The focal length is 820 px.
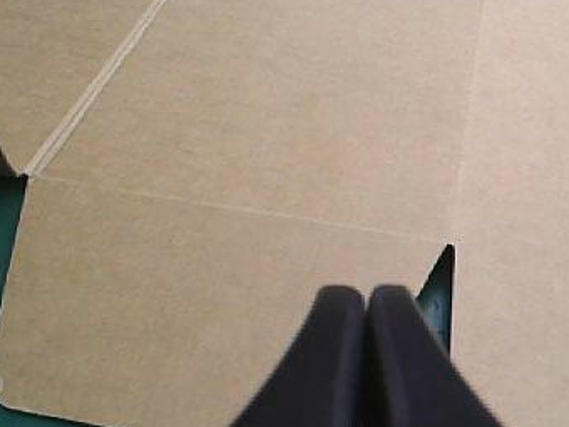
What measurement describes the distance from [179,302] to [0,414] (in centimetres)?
7.0

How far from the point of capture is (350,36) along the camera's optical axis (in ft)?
1.48

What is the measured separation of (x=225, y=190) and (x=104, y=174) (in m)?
0.05

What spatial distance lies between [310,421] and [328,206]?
27.8 cm

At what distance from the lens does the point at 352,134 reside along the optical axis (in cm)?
39.4

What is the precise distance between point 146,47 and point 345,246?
0.17 metres

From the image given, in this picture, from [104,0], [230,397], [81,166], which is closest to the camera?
[230,397]

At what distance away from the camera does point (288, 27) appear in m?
0.46

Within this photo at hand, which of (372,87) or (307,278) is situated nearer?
(307,278)

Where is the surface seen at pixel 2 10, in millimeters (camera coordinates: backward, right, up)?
(-460, -153, 111)

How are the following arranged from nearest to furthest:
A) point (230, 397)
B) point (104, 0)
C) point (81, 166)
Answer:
point (230, 397) → point (81, 166) → point (104, 0)

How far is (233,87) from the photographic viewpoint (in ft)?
1.37

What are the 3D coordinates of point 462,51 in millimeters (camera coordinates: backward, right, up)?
(-445, 98, 89)

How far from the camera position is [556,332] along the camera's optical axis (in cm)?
32.0

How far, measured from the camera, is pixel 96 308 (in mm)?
326

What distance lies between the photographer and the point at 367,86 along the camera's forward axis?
1.380 ft

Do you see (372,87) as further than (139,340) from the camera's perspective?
Yes

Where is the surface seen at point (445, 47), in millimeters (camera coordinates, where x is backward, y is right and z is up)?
(-446, 89, 91)

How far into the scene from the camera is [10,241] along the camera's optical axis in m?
0.35

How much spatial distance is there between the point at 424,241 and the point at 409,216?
0.049 ft

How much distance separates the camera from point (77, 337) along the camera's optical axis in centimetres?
31.8

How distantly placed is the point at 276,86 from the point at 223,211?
0.09 metres
